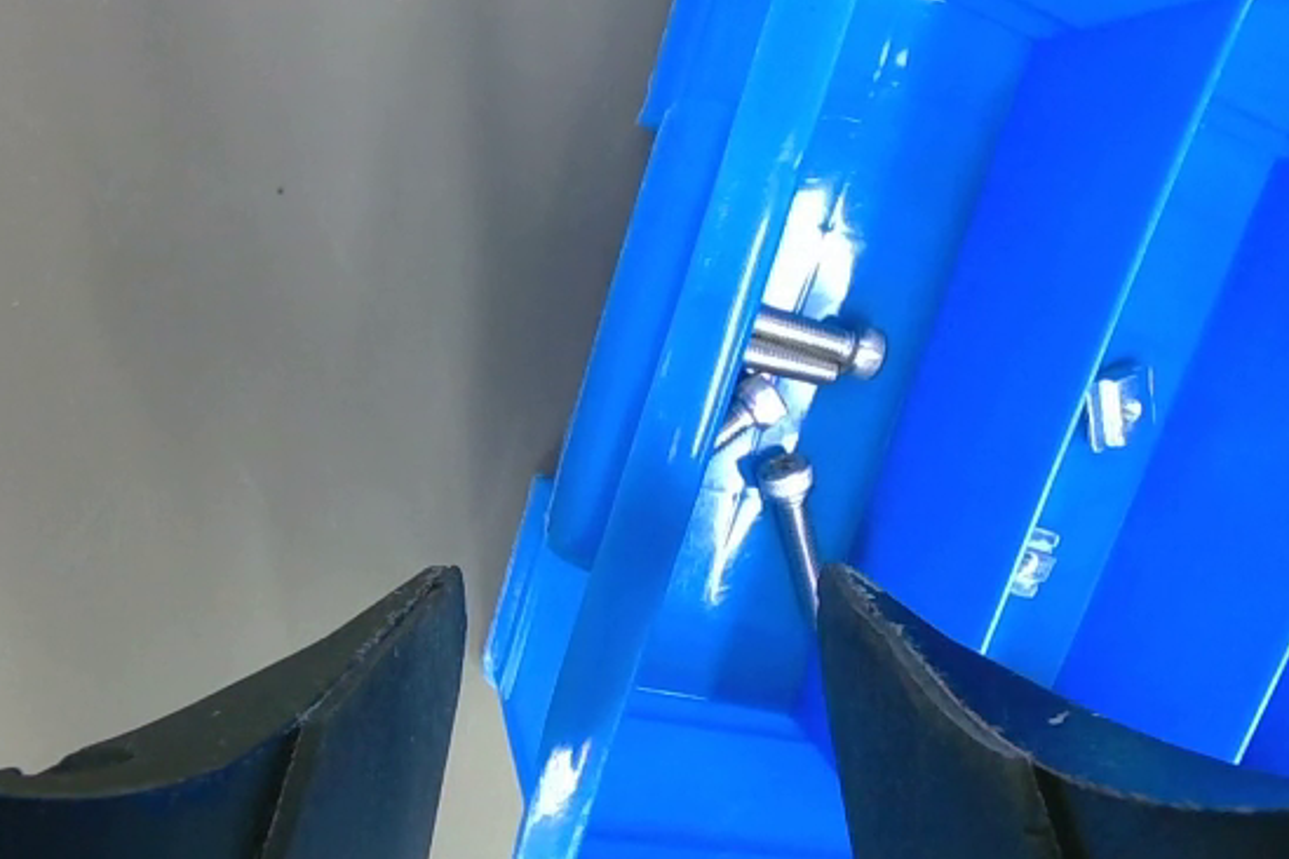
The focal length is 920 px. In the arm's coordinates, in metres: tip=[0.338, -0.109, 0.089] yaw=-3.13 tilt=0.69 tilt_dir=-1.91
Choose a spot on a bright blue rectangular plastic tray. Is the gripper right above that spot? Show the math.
Bright blue rectangular plastic tray: pixel (1050, 141)
Going straight down, the gripper lands at: (637, 588)
Offset right in the image ≈ 0.104 m
Offset up in the image ≈ 0.077 m
Image right, in the arm's axes = (cos(yaw), sin(yaw)) = (cos(-3.13), sin(-3.13)) = (-1.000, -0.012)
Image up, in the arm's axes = (-sin(yaw), cos(yaw)) = (0.012, -1.000)
Move = offset right · image right + offset up · image up = 0.104 · (-1.000, -0.012) + 0.077 · (0.012, -1.000) = (-0.103, -0.078) m
Goal = tip + move = (0.338, -0.109) + (-0.103, -0.078) = (0.235, -0.187) m
Distance to move = √((-0.103)² + (-0.078)²) = 0.129 m
Lined up (within 0.02 m)? 0.129 ≥ 0.02, so no
